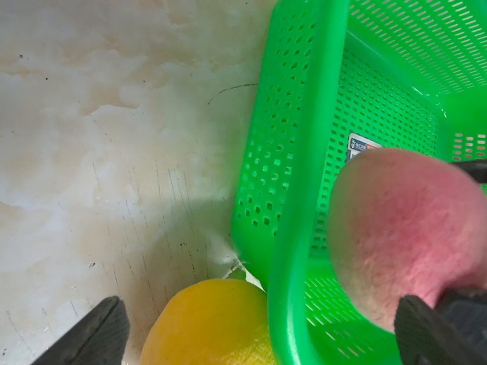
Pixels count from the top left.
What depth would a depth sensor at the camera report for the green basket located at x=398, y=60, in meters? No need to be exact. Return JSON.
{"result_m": 0.31}
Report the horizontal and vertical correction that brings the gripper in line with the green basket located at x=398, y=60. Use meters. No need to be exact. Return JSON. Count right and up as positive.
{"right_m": 0.15, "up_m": 0.02}
